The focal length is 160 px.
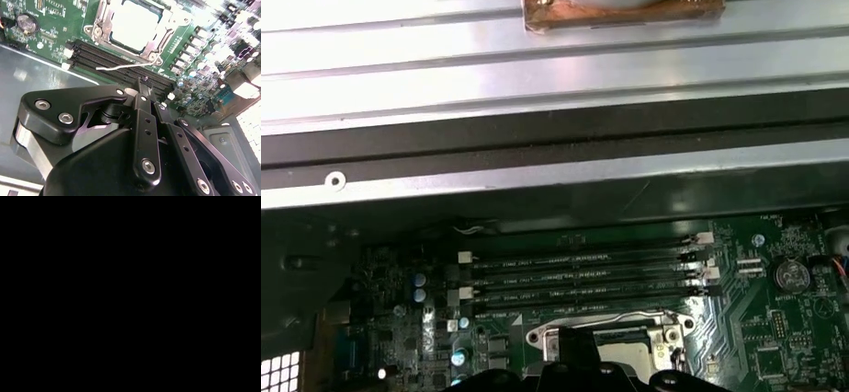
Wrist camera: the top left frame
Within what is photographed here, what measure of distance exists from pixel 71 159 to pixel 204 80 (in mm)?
206

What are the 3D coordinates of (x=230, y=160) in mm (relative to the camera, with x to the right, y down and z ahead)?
(109, 69, 174)

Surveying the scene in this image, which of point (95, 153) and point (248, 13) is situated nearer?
point (95, 153)

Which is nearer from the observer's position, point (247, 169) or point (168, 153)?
point (168, 153)

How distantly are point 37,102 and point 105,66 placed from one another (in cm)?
15.0

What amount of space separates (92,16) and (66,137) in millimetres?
151

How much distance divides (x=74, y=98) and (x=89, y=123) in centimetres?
2.4

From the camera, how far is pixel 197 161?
0.078 metres

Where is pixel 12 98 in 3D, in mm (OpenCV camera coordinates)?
(-121, 2, 164)

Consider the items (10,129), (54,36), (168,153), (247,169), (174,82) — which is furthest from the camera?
(174,82)

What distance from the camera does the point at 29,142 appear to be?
0.233 feet

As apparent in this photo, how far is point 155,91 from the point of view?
233 mm

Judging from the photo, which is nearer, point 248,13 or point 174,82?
point 248,13

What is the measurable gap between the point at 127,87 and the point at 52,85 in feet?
0.329

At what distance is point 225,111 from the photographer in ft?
0.733

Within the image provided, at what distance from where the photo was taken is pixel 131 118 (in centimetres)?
10.0

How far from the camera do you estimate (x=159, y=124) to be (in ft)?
0.346

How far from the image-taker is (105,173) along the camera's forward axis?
0.060m

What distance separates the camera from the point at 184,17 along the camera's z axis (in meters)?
0.166

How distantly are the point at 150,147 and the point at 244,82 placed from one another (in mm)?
168

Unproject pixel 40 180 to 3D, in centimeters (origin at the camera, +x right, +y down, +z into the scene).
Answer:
(-6.8, 6.4, 12.2)

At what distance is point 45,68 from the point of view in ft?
0.688

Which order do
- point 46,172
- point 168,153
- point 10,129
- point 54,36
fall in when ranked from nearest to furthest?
point 46,172, point 168,153, point 10,129, point 54,36
